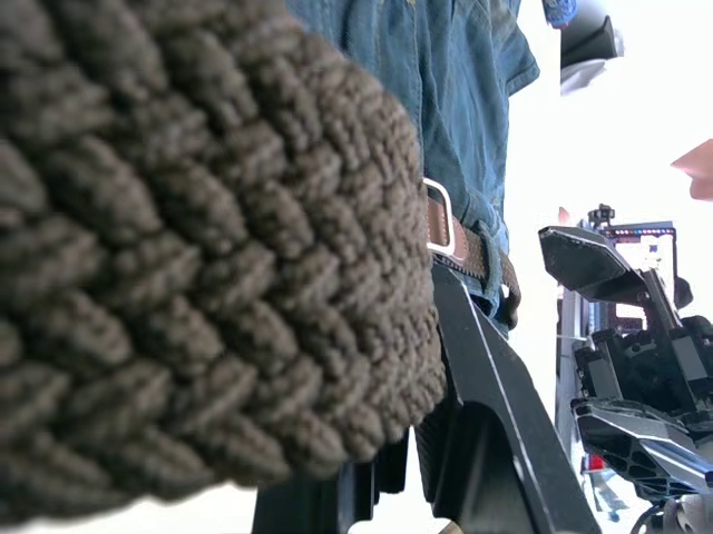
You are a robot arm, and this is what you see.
Prompt: What is the true 3D distance from the braid seen at (191, 255) to the spot at pixel (439, 403), in millimetres? Answer in JSON.
Response: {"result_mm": 40}

Prompt: What distance separates the braid seen at (191, 255) from the camera, in millimetres? Answer in JSON.
Response: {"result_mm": 43}

Prompt: The spot at pixel (447, 352) further away than the spot at pixel (598, 87)? Answer in JSON.
Response: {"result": false}

Prompt: Is the spot at pixel (475, 91) out past 600 mm from the camera? Answer in JSON.
Response: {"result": false}

Prompt: Between the spot at pixel (624, 38) and the spot at pixel (439, 403), what's closest to the camera? Answer in JSON.
Response: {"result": "spot at pixel (439, 403)"}

Prompt: What is the depth value of the spot at pixel (703, 151), in millimetres? Answer in JSON.
Response: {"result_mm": 866}

Prompt: What's the distance from my viewpoint to the spot at pixel (176, 167), in millimetres? Answer in JSON.
Response: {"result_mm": 42}

